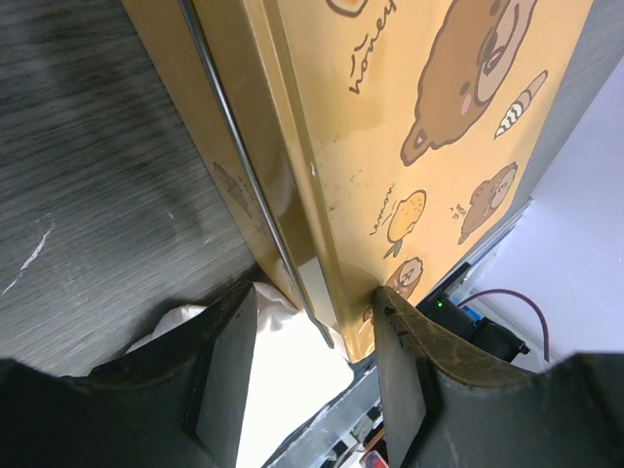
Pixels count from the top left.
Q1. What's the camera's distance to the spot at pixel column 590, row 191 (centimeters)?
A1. 66.6

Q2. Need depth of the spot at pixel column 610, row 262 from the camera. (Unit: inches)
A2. 27.8

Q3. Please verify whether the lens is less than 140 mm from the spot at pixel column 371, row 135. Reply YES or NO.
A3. YES

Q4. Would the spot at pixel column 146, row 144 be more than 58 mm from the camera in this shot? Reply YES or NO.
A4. YES

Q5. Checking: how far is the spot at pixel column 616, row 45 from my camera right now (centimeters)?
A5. 47.0

